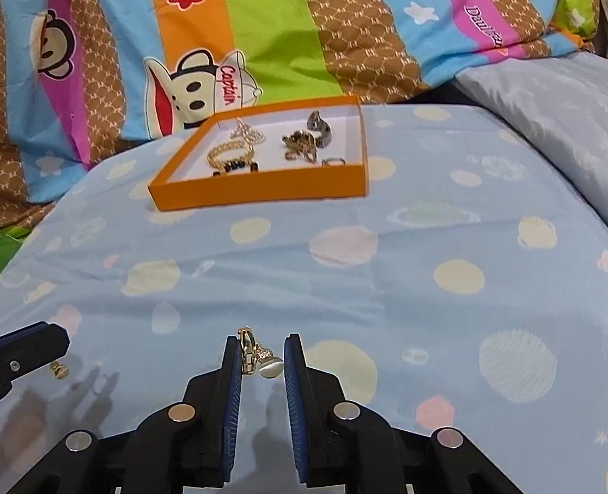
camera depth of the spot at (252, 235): 27 cm.
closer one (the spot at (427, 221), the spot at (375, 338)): The spot at (375, 338).
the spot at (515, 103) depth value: 33 cm.
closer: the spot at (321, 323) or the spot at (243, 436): The spot at (243, 436).
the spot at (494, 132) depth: 35 cm.
